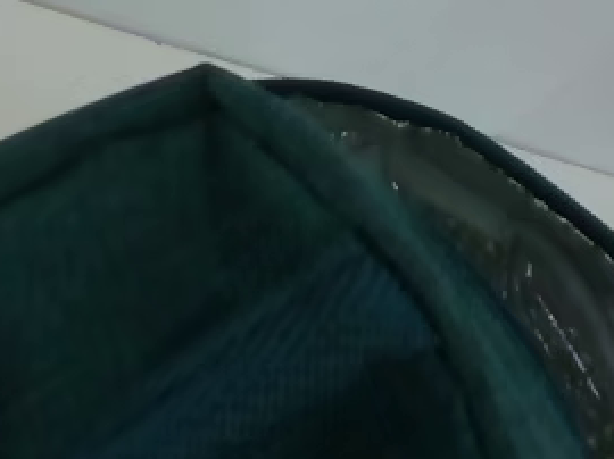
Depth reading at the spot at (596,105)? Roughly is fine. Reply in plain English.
The z-distance from the camera to the spot at (596,105) is 799 mm.

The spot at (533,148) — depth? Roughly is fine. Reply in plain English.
Looking through the camera, the spot at (533,148) is about 820 mm away.

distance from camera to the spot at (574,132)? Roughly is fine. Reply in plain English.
From where the picture was taken, the spot at (574,132) is about 823 mm away.

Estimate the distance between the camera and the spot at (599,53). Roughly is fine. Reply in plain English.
The spot at (599,53) appears at a camera distance of 736 mm.

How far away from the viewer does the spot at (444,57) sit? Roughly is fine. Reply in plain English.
The camera's distance to the spot at (444,57) comes out to 677 mm.

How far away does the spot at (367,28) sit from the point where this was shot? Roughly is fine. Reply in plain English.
From the viewpoint of this photo, the spot at (367,28) is 621 mm away.

